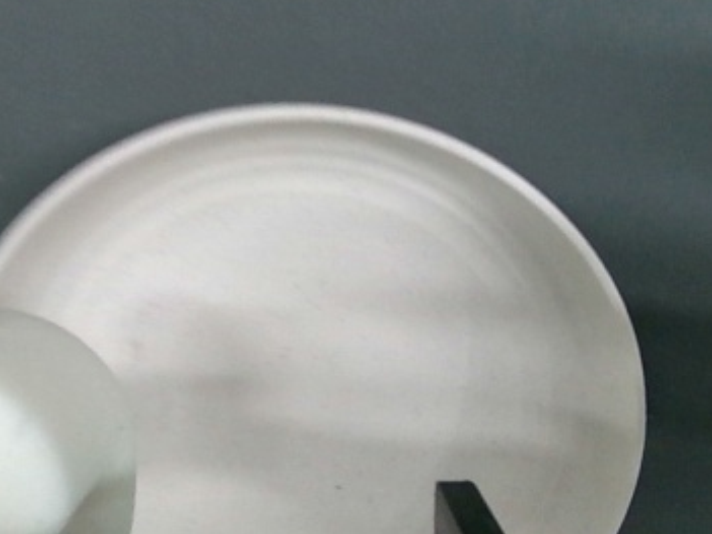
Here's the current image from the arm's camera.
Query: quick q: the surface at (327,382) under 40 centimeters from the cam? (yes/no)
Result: Yes
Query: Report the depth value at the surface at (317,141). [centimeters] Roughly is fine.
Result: 21 centimeters
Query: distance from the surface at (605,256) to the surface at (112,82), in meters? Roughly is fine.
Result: 0.15 meters
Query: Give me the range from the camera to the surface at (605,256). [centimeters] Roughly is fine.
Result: 24 centimeters
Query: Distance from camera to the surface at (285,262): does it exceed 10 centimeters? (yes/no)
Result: Yes
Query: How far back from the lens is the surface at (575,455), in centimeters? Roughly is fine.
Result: 25 centimeters
